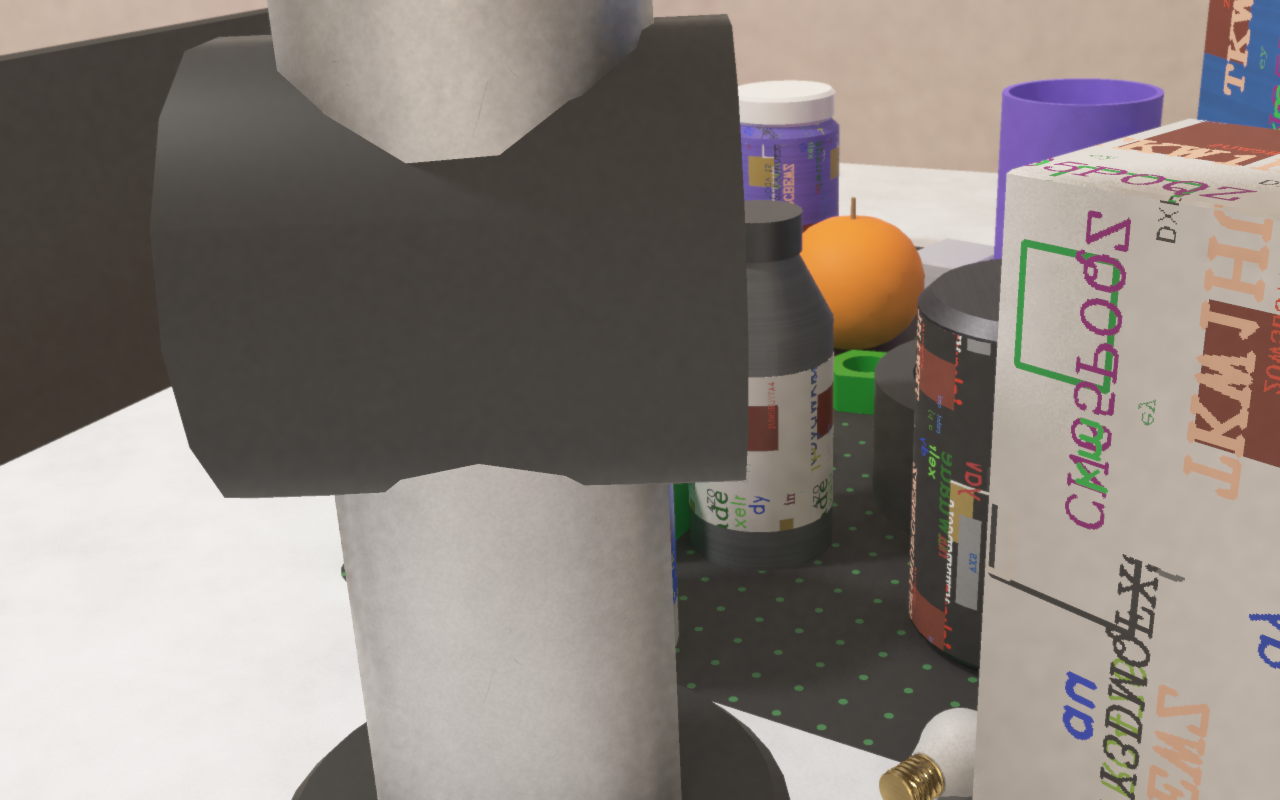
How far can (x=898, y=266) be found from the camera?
637mm

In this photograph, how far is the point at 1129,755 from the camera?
29.8 cm

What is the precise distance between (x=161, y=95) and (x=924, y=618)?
23.09 inches

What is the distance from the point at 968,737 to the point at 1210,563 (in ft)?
0.327

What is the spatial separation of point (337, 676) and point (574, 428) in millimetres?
223

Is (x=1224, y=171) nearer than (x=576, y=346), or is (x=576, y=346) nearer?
(x=576, y=346)

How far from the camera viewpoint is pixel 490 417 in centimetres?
23.3

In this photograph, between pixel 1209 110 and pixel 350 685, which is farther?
pixel 350 685

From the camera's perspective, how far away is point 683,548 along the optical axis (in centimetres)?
49.1

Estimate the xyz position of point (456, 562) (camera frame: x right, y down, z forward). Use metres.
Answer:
(-0.034, 0.030, 0.253)

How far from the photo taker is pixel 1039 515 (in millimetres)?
299

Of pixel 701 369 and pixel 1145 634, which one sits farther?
pixel 1145 634

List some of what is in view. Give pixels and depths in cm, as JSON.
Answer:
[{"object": "bottle", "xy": [781, 412], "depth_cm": 45.1}]

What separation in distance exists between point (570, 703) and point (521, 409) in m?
0.067

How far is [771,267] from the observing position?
444 millimetres

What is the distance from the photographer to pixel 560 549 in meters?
0.254

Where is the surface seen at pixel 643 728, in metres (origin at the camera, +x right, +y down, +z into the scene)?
(0.001, 0.067, 0.280)

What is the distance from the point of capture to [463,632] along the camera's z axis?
0.849 ft
